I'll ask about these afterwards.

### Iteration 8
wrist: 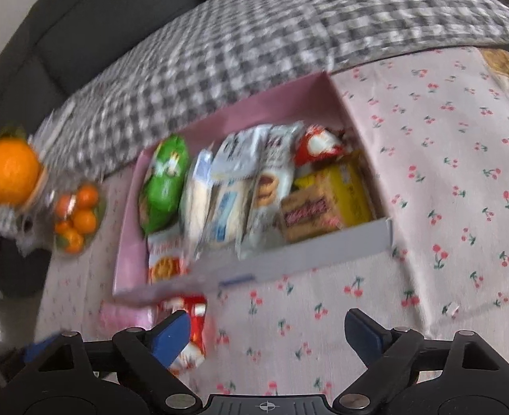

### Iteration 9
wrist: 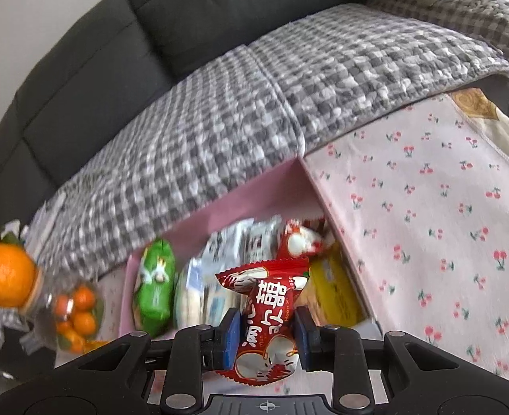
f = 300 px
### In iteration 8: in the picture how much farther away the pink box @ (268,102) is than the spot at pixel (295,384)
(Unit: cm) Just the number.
13.7

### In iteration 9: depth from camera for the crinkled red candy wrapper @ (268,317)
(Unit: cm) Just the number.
12.6

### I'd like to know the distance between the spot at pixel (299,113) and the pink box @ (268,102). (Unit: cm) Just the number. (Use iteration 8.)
3.8

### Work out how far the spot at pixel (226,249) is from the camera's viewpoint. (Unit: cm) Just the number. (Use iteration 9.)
30.1

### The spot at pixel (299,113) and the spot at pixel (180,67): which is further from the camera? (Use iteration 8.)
spot at pixel (180,67)

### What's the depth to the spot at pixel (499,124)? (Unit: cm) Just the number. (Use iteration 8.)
21.1

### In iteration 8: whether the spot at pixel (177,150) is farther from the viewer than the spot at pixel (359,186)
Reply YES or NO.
YES

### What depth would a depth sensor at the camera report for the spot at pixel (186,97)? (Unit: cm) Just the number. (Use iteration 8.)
37.7

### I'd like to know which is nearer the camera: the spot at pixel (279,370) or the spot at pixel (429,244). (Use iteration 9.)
spot at pixel (279,370)

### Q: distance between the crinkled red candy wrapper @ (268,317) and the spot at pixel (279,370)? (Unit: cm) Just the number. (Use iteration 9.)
2.7

